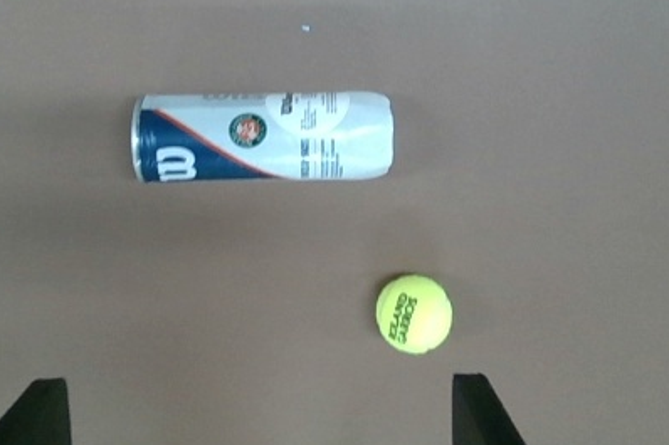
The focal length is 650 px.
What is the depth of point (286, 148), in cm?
52.3
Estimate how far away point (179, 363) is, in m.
0.641
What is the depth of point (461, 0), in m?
0.570
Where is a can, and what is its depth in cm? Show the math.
Pixel: (231, 136)
Edge pixels: (131, 138), (392, 135)
Span in pixels = √((392 − 131)² + (138 − 135)²) = 261 px
Real span ≈ 20.8 cm
Depth = focal length × real span / span in pixels = 650 × 20.8 / 261 = 51.8 cm
